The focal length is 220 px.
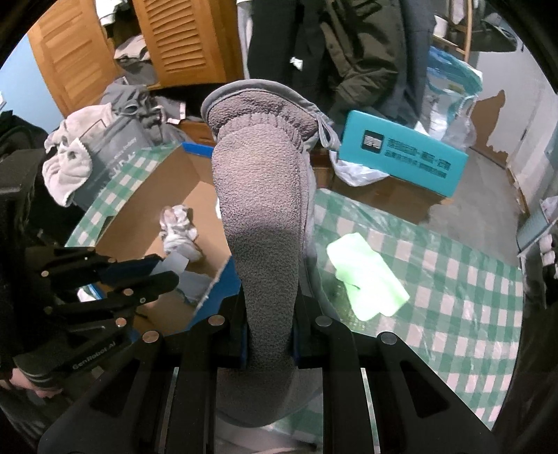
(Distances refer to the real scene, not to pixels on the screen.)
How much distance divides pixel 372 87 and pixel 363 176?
0.223 m

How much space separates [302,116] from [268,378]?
0.456ft

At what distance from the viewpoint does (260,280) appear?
8.0cm

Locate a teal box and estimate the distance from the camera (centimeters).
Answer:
(405, 154), 42.4 centimeters

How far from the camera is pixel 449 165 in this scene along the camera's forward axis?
382 mm

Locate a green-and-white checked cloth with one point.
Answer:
[453,279]

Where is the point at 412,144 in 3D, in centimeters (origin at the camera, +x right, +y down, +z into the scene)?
(33.7, -19.2, 40.2)

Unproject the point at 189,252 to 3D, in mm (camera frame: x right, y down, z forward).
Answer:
(-125, 41, 315)

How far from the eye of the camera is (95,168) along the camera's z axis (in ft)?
1.536

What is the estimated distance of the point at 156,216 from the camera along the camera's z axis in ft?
1.224

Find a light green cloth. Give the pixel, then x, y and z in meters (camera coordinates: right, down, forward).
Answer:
(366,276), at (0.143, 0.075, 0.290)

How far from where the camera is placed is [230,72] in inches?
23.82

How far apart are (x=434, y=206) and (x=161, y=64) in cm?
135.2

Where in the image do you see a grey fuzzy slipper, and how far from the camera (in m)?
(258, 196), 0.086 m

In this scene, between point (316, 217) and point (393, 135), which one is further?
point (393, 135)

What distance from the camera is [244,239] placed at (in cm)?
8.4

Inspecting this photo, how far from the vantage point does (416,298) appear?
0.282 m

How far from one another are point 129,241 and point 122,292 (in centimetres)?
26.6

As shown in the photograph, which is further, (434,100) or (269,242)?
(434,100)

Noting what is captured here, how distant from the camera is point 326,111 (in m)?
0.542

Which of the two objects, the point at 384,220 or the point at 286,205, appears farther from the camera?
the point at 384,220
